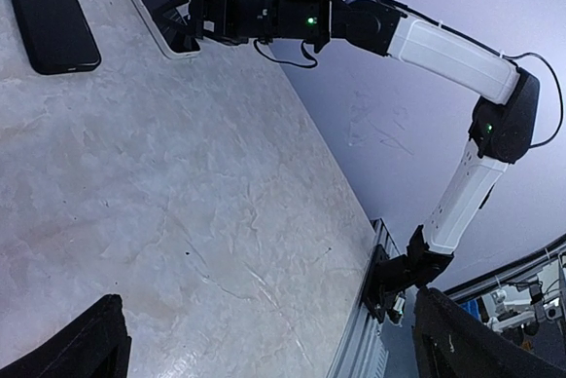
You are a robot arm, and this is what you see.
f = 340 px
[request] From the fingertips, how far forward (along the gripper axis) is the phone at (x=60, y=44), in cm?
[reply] 21.4 cm more.
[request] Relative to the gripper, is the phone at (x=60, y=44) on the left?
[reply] yes
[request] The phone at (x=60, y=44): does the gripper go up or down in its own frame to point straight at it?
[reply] Shift up.
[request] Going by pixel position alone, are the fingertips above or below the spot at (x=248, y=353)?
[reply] In the frame, the fingertips are above the spot at (x=248, y=353).
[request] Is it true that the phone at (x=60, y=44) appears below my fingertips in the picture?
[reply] No.
